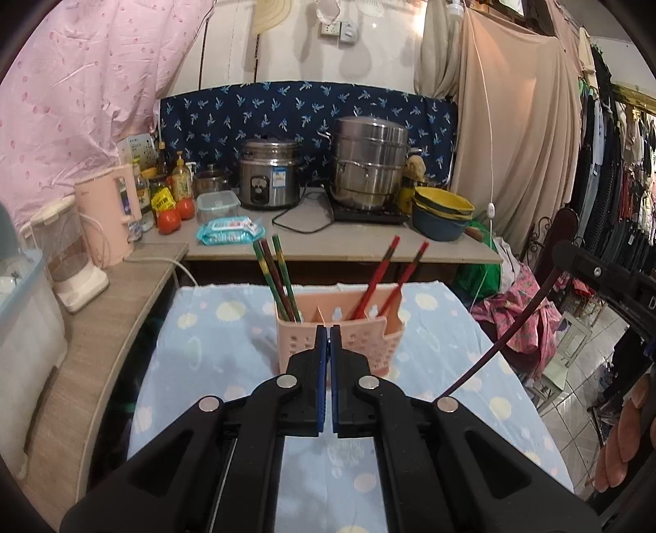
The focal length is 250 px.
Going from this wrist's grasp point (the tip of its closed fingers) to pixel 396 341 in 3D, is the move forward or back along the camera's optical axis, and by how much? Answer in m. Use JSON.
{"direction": "forward", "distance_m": 0.227}

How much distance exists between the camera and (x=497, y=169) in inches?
39.51

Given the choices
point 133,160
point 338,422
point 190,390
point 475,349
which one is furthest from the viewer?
point 133,160

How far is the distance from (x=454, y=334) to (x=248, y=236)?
23.32 inches

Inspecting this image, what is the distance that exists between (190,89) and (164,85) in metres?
0.16

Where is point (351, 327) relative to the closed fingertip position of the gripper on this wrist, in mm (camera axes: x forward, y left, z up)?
(169, -27, -40)

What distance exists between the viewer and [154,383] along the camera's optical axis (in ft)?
1.01

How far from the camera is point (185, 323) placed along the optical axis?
0.43 metres

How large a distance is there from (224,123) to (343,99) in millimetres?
546

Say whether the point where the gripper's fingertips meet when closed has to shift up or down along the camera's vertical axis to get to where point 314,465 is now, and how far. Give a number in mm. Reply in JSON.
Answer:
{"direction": "down", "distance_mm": 226}

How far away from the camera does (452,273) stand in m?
0.93

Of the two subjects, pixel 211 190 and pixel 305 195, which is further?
pixel 305 195

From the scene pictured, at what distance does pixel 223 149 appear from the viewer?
3.363 feet

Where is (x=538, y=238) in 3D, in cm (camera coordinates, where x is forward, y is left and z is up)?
(100.4, -113.3, 15.1)

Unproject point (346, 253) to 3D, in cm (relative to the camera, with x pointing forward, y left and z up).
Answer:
(69.7, -4.9, 3.4)

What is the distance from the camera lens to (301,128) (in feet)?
3.29

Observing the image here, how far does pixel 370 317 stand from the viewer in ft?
1.28

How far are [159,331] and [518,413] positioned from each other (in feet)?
2.41

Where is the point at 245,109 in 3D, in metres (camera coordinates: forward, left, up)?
(0.919, 0.367, 0.694)

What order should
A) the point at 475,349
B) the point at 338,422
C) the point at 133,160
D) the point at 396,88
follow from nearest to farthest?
the point at 338,422 → the point at 475,349 → the point at 133,160 → the point at 396,88

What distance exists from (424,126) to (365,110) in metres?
0.29

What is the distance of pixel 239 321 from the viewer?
0.46 m

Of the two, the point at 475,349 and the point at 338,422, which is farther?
the point at 475,349

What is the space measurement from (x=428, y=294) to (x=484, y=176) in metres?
0.84

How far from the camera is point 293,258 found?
0.67m

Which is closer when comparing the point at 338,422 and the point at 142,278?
the point at 338,422

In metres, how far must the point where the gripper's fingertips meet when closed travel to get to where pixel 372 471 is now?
0.27
